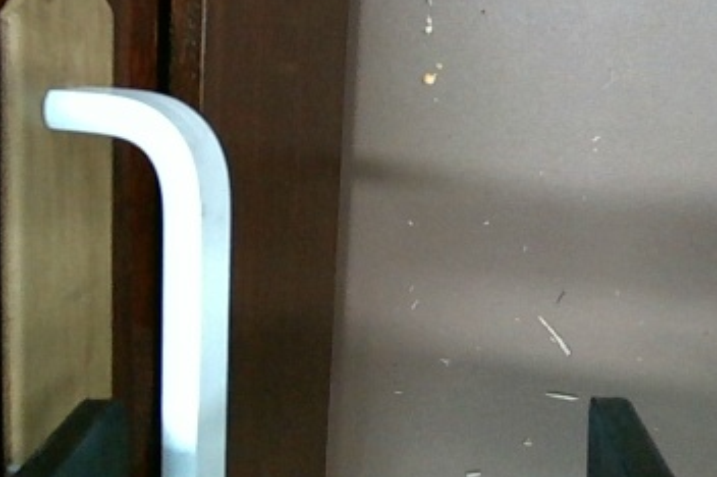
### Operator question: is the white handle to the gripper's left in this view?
Yep

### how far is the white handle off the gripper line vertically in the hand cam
In gripper coordinates, the vertical delta from the gripper's pointing axis to the white handle is 6.1 centimetres up.

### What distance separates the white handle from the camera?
The distance between the lens and the white handle is 13.8 centimetres.

